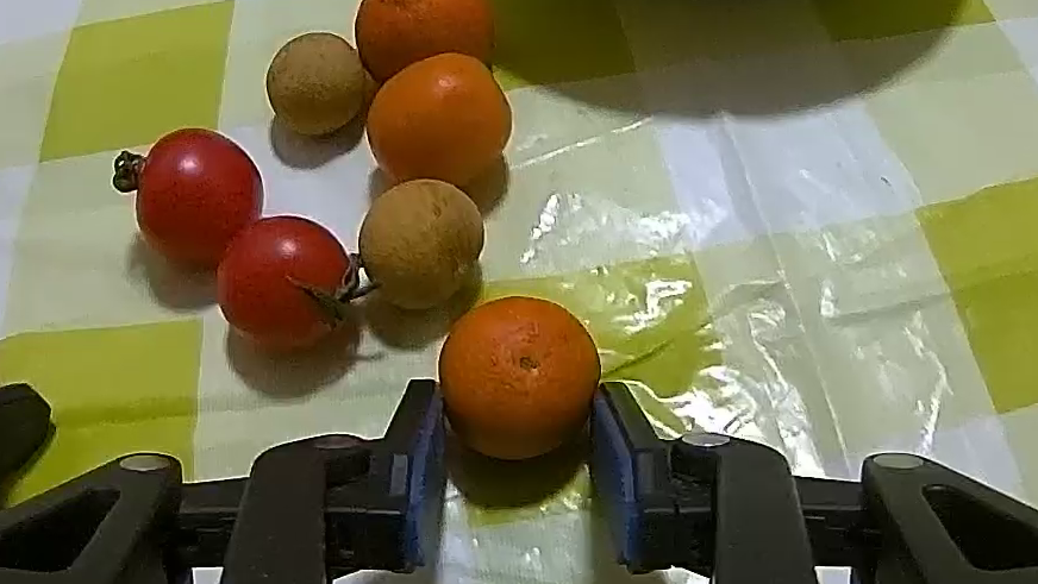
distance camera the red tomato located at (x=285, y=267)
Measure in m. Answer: 0.167 m
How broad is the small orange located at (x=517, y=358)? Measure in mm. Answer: 27 mm
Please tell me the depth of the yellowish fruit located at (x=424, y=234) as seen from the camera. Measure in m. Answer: 0.174 m
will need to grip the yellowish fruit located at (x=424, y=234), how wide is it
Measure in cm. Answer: 2.6 cm
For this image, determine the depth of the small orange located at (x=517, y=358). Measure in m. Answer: 0.142 m
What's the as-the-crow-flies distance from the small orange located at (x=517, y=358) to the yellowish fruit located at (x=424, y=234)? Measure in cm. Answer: 4.2 cm
